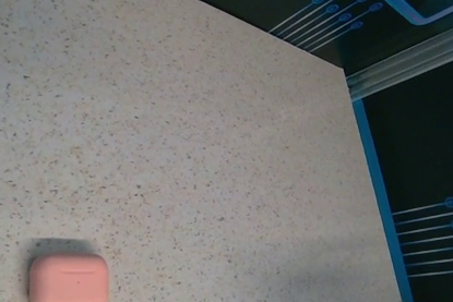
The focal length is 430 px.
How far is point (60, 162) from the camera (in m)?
0.344
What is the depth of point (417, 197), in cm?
73.5
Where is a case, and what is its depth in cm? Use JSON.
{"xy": [68, 284], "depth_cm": 29.7}
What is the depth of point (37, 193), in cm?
32.4
